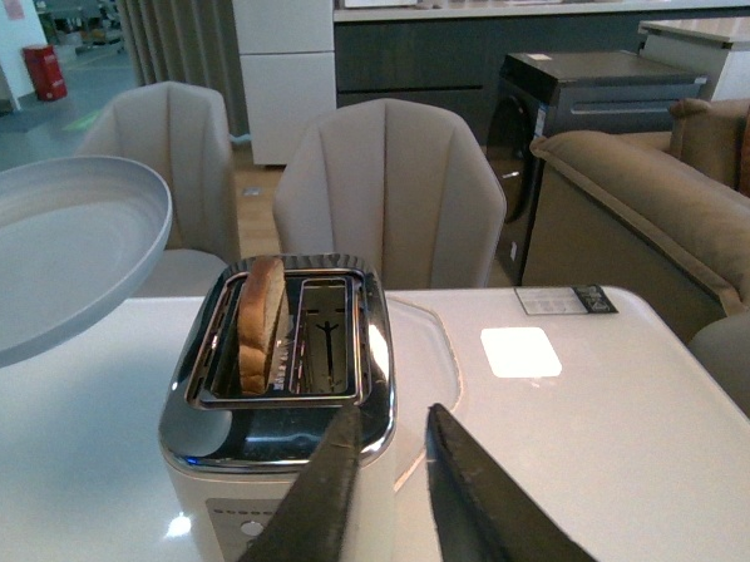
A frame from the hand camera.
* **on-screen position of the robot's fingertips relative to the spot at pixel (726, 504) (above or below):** above
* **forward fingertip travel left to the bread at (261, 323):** 22 centimetres
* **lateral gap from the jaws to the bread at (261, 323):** 7 centimetres left
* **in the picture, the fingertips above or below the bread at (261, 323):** below
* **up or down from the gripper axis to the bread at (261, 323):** down
